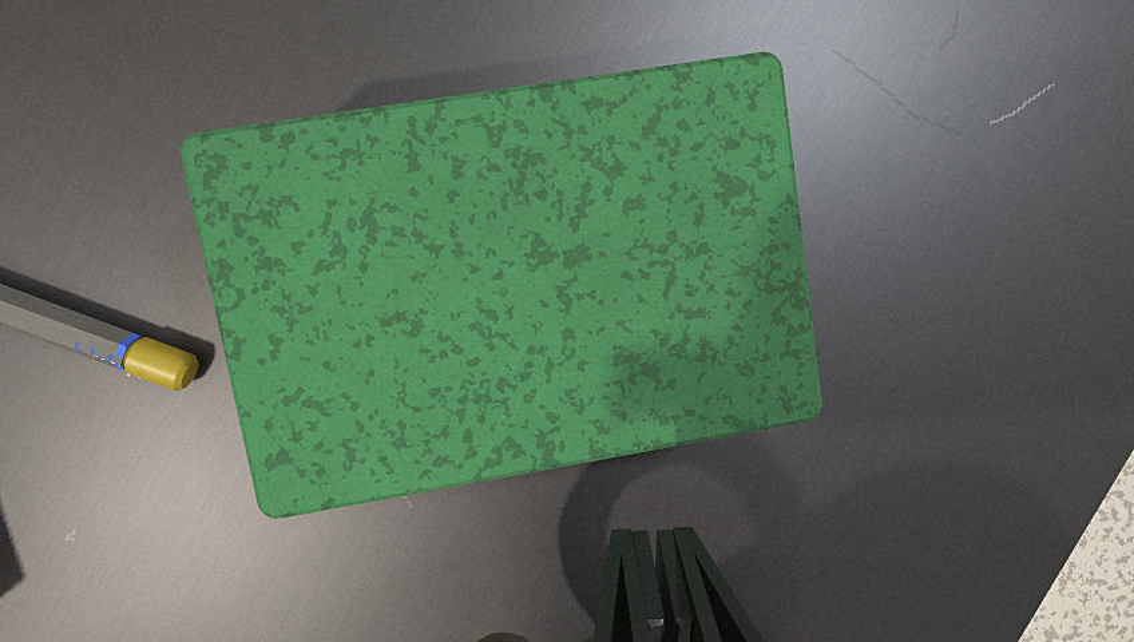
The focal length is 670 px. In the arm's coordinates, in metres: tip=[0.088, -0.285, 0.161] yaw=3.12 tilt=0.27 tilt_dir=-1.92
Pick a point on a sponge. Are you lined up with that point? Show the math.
Sponge: at (507, 280)
Spot straight below the gripper: (592, 439)
Gap right in the image ≈ -0.018 m
Gap up in the image ≈ 0.039 m
Image right, in the arm's axes = (cos(yaw), sin(yaw)) = (cos(3.12), sin(3.12)) = (-1.000, 0.022)
Image up, in the arm's axes = (-sin(yaw), cos(yaw)) = (-0.022, -1.000)
Move = gap right × image right + gap up × image up = -0.018 × (-1.000, 0.022) + 0.039 × (-0.022, -1.000) = (0.017, -0.039) m
New position = tip + move = (0.088, -0.285) + (0.017, -0.039) = (0.105, -0.324) m
Length of the move = √(0.017² + (-0.039)²) = 0.043 m
Lined up (within 0.02 m)? 0.043 ≥ 0.02, so no
